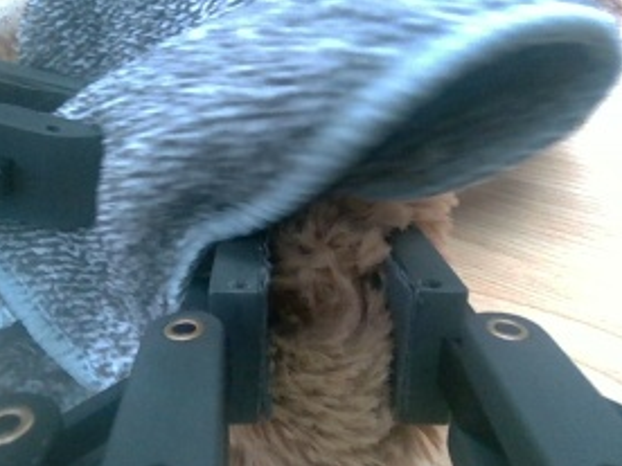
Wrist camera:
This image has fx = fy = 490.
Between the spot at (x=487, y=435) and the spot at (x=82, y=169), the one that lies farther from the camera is the spot at (x=82, y=169).
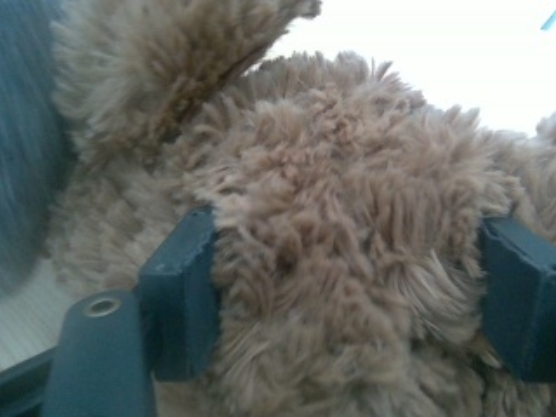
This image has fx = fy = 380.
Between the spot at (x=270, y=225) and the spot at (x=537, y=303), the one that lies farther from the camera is the spot at (x=270, y=225).
